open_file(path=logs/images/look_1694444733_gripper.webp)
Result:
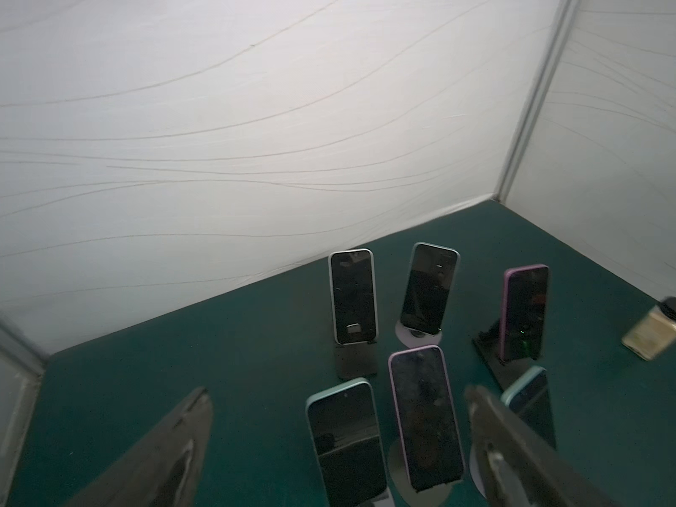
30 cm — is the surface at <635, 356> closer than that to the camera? No
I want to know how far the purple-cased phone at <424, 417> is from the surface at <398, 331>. Straight line: 21.2 cm.
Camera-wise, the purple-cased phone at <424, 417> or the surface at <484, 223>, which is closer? Closer: the purple-cased phone at <424, 417>
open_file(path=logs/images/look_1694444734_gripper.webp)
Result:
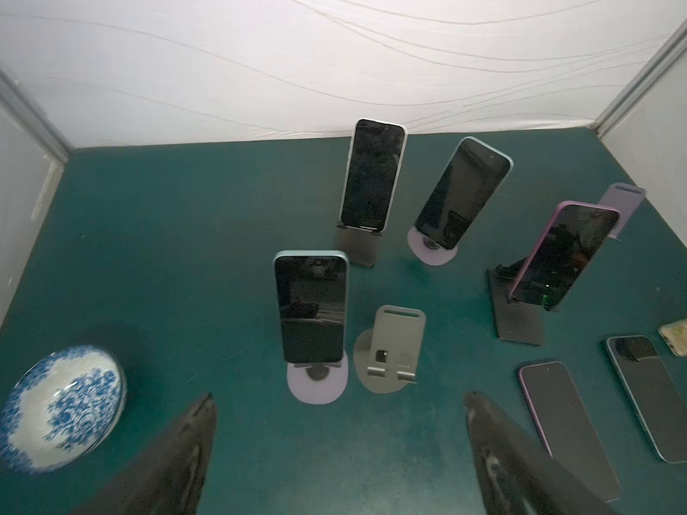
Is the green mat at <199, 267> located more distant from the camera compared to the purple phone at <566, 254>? Yes
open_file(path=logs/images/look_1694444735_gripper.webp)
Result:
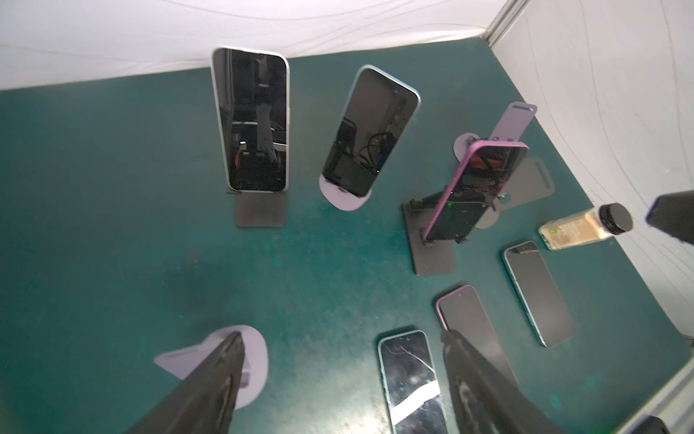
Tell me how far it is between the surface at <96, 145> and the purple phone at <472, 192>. My estimate is 51.3 cm.
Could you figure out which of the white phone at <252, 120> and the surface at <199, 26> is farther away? the surface at <199, 26>
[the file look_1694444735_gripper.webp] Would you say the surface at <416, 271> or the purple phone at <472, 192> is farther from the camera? The surface at <416, 271> is more distant.
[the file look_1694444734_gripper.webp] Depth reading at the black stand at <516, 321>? 44.9 cm.
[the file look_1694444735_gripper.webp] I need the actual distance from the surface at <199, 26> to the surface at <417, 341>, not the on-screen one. Approximately 54.6 cm.
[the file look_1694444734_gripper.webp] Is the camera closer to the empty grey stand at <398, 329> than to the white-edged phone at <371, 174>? Yes
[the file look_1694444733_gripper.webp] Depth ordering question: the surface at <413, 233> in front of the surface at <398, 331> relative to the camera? No
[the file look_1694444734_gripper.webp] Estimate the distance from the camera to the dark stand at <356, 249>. Roughly 48.7 cm.
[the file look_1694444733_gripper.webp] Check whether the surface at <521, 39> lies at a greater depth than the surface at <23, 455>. Yes
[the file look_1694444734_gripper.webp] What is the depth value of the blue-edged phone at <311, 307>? It's about 30.0 cm away.
